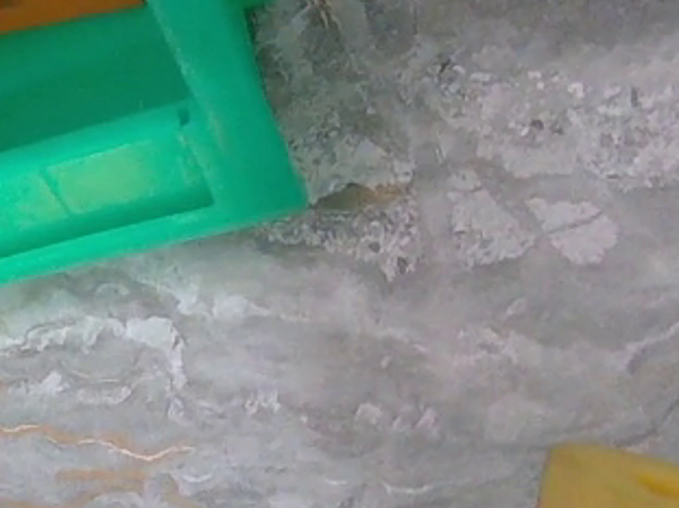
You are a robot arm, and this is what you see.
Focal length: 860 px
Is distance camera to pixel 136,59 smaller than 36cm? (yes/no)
yes
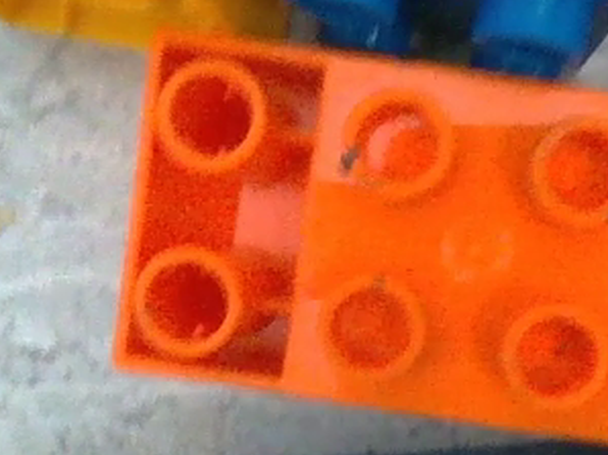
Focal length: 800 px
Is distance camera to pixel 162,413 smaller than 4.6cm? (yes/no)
no
